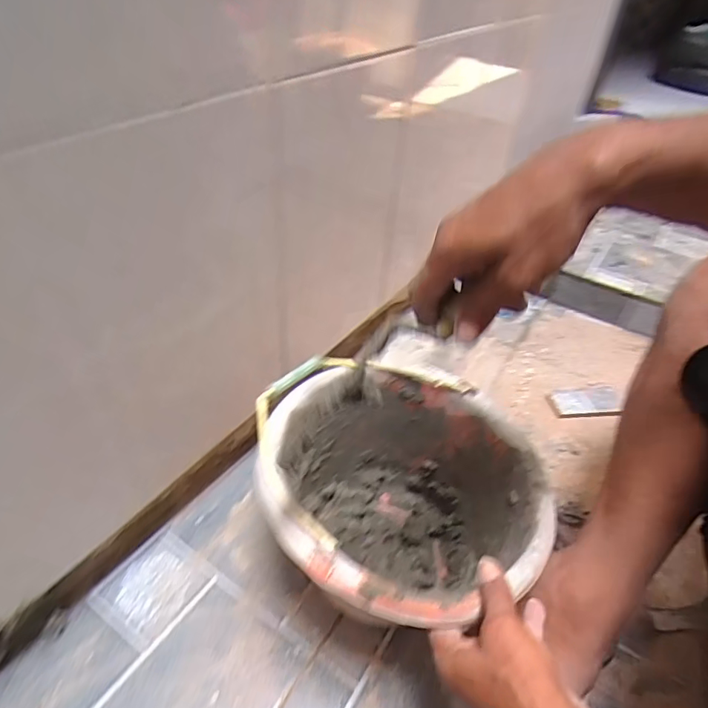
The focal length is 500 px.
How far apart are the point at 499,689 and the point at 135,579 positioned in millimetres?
432

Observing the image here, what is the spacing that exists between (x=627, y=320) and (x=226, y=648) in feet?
3.11

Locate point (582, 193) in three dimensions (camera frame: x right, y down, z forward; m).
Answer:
(0.130, -0.092, 0.282)

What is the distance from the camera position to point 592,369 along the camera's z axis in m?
0.94

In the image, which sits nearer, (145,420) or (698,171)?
(698,171)

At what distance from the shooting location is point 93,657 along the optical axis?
514mm

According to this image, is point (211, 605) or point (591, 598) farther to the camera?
point (211, 605)

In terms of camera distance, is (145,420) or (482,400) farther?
(482,400)

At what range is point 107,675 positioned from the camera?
0.51m

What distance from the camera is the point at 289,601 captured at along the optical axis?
57.9 centimetres

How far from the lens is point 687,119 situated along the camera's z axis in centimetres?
29.4

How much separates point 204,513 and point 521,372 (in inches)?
23.38

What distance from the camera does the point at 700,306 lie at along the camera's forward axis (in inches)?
20.79

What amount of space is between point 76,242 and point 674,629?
2.456ft

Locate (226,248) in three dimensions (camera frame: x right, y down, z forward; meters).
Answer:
(-0.141, -0.117, 0.548)

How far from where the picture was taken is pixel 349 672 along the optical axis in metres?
0.52

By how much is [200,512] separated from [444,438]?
1.094ft

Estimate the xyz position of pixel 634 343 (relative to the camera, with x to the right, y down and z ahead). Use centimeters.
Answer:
(57.2, -2.2, 100.9)

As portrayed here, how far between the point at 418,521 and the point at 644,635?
28.7 centimetres

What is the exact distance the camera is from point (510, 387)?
880mm

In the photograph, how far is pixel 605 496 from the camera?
498mm

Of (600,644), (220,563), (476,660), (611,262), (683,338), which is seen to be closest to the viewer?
(476,660)

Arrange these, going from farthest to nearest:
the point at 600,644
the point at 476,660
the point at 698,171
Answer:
1. the point at 600,644
2. the point at 476,660
3. the point at 698,171
